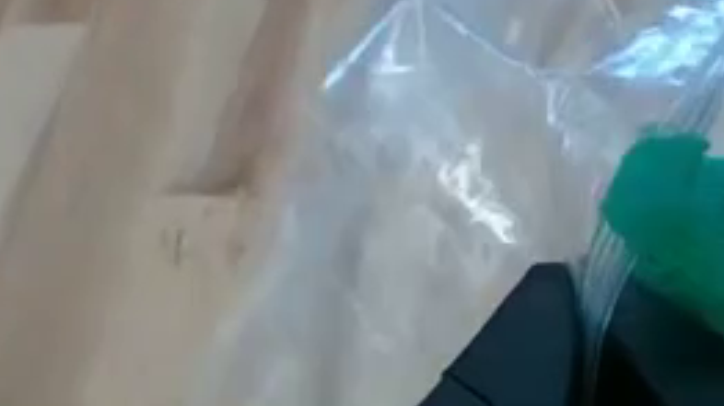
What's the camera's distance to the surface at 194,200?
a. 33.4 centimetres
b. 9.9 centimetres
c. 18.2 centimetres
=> a
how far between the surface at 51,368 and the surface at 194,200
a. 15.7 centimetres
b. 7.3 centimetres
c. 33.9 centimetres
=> b
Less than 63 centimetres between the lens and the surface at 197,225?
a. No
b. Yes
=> b
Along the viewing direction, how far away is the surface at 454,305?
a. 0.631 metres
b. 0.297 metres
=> b
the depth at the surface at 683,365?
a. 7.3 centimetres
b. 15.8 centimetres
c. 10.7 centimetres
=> a
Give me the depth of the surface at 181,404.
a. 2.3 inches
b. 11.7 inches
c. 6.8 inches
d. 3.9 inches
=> b
